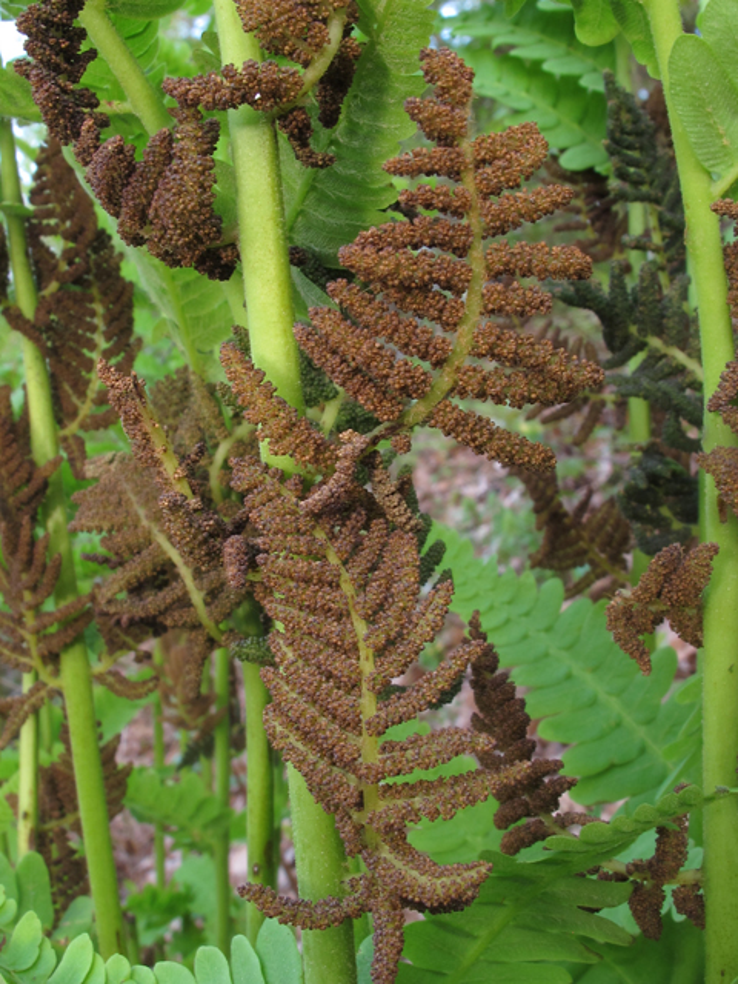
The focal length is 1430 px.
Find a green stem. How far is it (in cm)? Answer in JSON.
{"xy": [222, 797], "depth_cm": 31.2}
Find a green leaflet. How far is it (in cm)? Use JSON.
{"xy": [575, 677], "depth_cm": 26.0}
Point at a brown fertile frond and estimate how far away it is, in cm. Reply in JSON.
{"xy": [452, 283], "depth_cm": 18.2}
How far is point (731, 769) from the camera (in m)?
0.193
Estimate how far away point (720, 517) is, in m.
0.194
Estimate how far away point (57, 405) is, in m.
0.246
